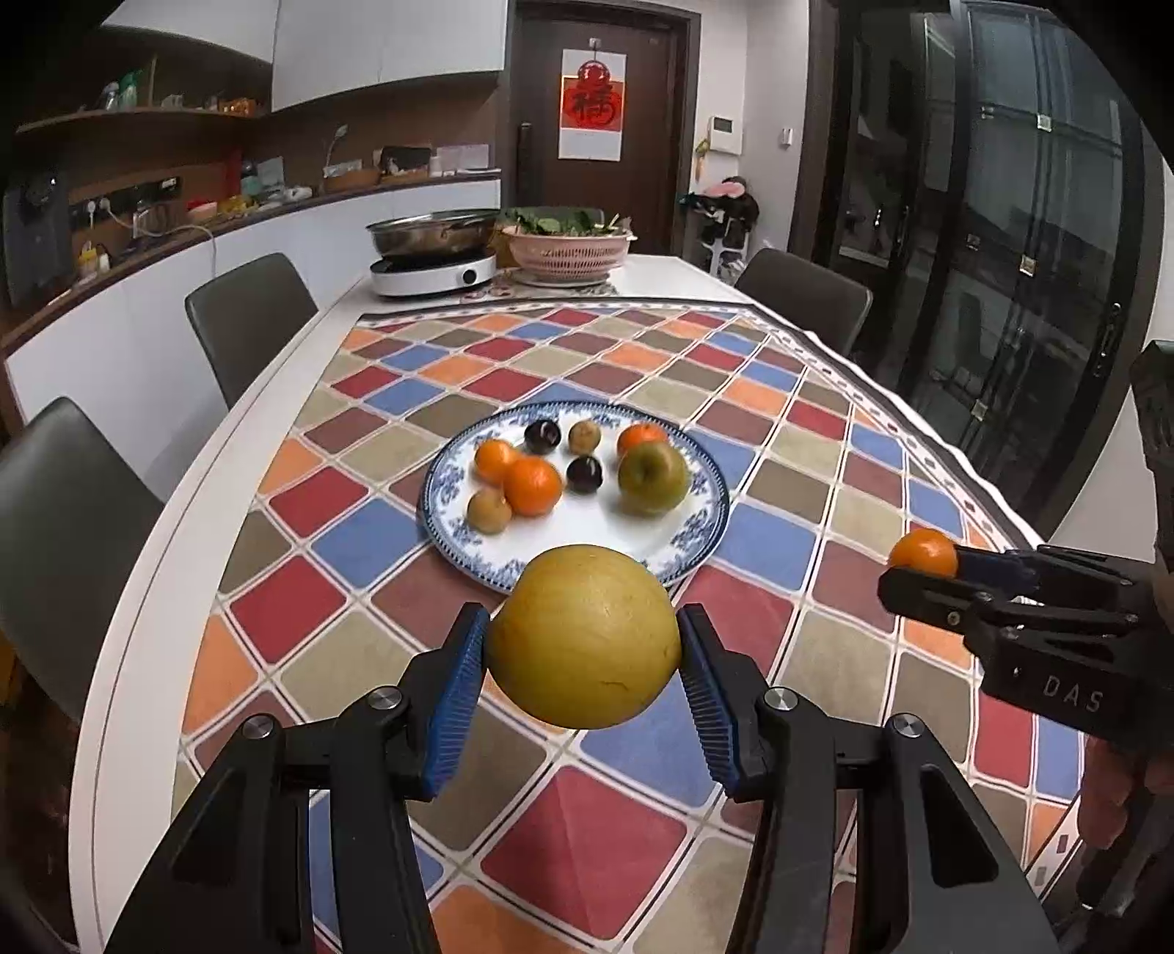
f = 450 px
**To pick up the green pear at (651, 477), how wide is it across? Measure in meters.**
0.049 m

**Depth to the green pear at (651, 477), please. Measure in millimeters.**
286 mm

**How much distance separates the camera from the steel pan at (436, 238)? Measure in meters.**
0.655 m

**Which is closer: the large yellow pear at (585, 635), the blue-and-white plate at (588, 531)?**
the large yellow pear

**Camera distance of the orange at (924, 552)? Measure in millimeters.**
140 mm

